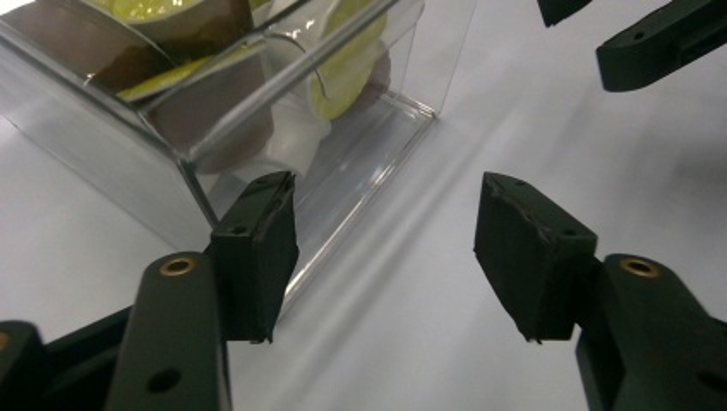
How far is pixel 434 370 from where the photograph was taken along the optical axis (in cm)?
15.2

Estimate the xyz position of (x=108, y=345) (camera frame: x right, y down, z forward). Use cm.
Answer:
(-4.5, 2.5, 6.6)

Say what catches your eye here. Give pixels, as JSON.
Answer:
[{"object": "box", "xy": [256, 103]}]

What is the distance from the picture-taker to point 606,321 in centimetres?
6.6

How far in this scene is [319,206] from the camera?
0.189 metres

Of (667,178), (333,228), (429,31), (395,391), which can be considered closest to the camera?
(395,391)

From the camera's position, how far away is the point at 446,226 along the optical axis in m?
0.187

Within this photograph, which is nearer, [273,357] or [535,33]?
[273,357]

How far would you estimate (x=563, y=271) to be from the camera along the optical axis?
7.3cm

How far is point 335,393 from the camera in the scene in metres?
0.147

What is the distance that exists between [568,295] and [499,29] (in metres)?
0.263

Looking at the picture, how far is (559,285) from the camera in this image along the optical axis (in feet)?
0.242

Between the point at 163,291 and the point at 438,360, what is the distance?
12.2 cm

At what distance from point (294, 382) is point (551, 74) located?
25.1 centimetres

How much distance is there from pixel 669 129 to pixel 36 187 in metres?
0.367

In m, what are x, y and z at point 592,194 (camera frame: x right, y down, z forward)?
(0.127, -0.006, 0.202)

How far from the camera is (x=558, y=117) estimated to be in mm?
233
